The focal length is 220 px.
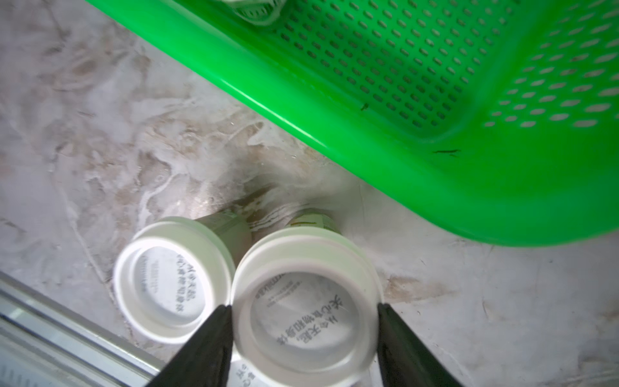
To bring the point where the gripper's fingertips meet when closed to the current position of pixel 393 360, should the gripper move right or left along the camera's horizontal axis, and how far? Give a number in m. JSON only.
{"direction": "right", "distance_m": 0.032}

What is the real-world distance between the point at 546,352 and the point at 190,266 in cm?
29.5

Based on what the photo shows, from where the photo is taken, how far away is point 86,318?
239 mm

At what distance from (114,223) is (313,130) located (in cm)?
23.9

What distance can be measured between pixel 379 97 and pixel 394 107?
1.3cm

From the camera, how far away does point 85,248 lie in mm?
223

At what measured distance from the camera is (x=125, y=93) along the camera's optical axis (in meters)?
0.191

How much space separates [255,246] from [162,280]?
0.270ft

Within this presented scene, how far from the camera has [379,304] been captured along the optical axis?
0.091 metres

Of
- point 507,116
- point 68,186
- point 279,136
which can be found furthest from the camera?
point 68,186

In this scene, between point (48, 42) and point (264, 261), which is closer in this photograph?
point (264, 261)

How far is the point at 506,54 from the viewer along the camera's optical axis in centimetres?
14.7

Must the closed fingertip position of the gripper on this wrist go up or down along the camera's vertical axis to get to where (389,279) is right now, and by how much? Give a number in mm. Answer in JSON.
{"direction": "down", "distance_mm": 20}

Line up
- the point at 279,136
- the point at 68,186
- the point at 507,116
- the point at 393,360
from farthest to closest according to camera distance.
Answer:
the point at 68,186 → the point at 279,136 → the point at 507,116 → the point at 393,360

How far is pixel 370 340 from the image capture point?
89 mm

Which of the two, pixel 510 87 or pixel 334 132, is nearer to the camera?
pixel 334 132

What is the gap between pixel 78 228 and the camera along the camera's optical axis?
0.220 m

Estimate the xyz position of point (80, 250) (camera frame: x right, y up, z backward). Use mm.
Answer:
(-233, -57, -225)

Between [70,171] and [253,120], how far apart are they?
19.1 centimetres

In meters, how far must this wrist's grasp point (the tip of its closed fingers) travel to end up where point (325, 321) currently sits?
0.010

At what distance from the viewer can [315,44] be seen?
0.162 metres

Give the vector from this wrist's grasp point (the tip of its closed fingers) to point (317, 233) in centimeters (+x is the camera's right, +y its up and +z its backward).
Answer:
(0.5, 3.4, 0.0)

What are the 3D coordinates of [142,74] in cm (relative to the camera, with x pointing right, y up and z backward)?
(-14.0, 9.5, -18.7)

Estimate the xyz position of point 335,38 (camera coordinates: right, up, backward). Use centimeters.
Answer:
(2.2, 10.5, -16.0)

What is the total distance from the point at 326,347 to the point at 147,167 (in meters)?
0.205

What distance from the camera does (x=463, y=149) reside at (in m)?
0.143
